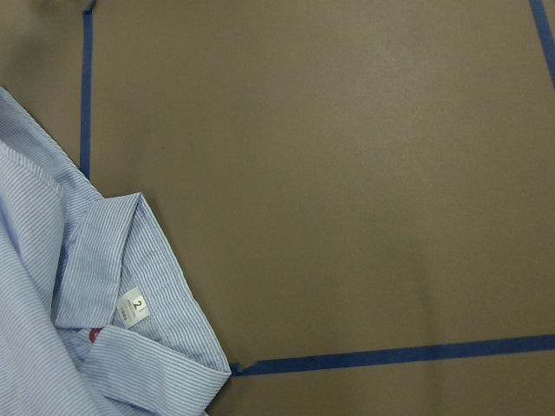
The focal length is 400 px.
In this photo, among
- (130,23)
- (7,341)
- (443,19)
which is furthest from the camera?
(130,23)

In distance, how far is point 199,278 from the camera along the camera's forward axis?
0.316 metres

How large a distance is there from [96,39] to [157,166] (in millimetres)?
153

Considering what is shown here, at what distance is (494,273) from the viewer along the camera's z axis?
28.3 cm

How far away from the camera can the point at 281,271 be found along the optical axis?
0.307 metres

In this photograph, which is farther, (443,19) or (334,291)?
(443,19)

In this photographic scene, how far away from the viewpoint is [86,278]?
1.083 feet

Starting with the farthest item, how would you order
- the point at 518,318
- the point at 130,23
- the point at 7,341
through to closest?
the point at 130,23, the point at 7,341, the point at 518,318

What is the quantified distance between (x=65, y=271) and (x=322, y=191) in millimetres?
222

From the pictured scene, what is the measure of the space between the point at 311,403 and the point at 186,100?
0.267 meters

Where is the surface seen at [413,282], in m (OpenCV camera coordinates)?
(0.097, 0.055, 0.290)

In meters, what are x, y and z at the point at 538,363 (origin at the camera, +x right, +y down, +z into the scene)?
(0.174, 0.105, 0.266)

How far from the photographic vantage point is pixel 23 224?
0.305m

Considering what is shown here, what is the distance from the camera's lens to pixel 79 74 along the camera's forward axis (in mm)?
381

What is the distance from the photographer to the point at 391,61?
13.15 inches

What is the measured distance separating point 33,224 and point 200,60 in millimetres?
196

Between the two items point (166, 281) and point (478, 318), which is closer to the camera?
point (478, 318)

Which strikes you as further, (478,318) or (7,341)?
(7,341)

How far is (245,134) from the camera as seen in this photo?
33.9 cm

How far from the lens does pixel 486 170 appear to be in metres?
0.301

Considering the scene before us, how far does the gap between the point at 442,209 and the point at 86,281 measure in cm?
28.9

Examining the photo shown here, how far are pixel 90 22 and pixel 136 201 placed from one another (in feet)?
0.649

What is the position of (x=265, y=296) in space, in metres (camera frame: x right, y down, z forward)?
(-0.010, 0.069, 0.305)
